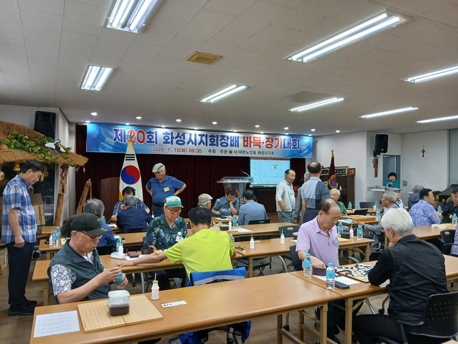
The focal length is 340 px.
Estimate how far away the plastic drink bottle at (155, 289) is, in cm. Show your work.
Edges: (155, 279), (155, 300)
Real size ≈ 13.2 cm
Size in the image = 300 - 279 = 21 px
Distance = focal length × real size / size in the image = 340 × 13.2 / 21 = 213.7 cm
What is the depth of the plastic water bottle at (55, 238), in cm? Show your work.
Edges: (55, 229), (56, 246)
Real size ≈ 19.0 cm
Size in the image = √((56 - 55)² + (246 - 229)²) = 17 px
Distance = focal length × real size / size in the image = 340 × 19.0 / 17 = 380.0 cm
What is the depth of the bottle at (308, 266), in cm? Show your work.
Edges: (306, 253), (309, 276)
Real size ≈ 18.9 cm
Size in the image = √((309 - 306)² + (276 - 253)²) = 23 px
Distance = focal length × real size / size in the image = 340 × 18.9 / 23 = 279.4 cm
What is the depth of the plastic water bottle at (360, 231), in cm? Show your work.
Edges: (359, 223), (359, 239)
Real size ≈ 19.8 cm
Size in the image = 239 - 223 = 16 px
Distance = focal length × real size / size in the image = 340 × 19.8 / 16 = 420.8 cm
